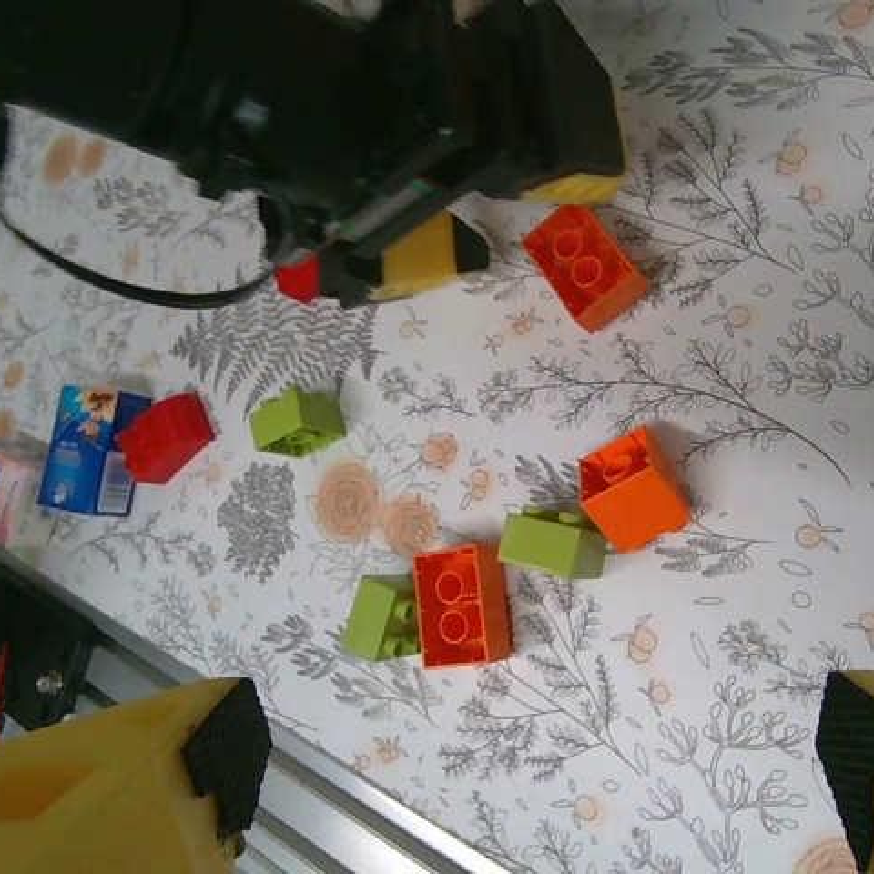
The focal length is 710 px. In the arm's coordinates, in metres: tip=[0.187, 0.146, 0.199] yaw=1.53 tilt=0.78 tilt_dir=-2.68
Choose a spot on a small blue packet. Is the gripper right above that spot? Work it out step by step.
Small blue packet: pixel (91, 447)
Spot straight below the gripper: (763, 633)
Error right in the image ≈ -0.356 m
Error up in the image ≈ 0.103 m
Image right, in the arm's axes = (cos(yaw), sin(yaw)) = (cos(1.53), sin(1.53)) = (0.041, 0.999)
Image up, in the arm's axes = (-sin(yaw), cos(yaw)) = (-0.999, 0.041)
Move = error right · image right + error up · image up = -0.356 · (0.041, 0.999) + 0.103 · (-0.999, 0.041) = (-0.117, -0.351) m
Goal = tip + move = (0.187, 0.146) + (-0.117, -0.351) = (0.070, -0.205) m
Distance to move = √((-0.117)² + (-0.351)²) = 0.370 m
Lined up (within 0.02 m)? 0.370 ≥ 0.02, so no
